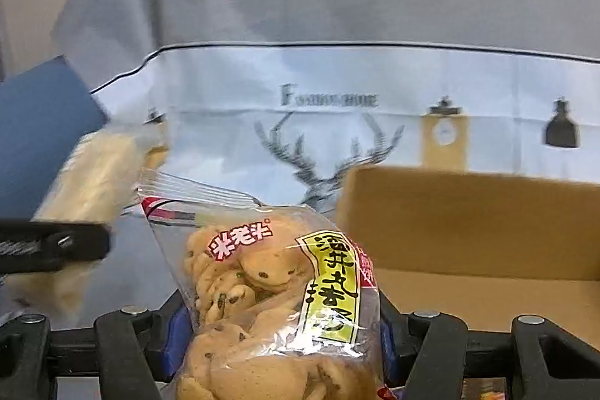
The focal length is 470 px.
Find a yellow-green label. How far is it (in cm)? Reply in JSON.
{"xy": [329, 317], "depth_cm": 10.5}
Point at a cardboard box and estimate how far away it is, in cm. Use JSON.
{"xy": [483, 248], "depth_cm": 38.4}
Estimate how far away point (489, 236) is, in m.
0.38
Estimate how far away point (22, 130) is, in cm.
44.7
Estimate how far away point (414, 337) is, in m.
0.10
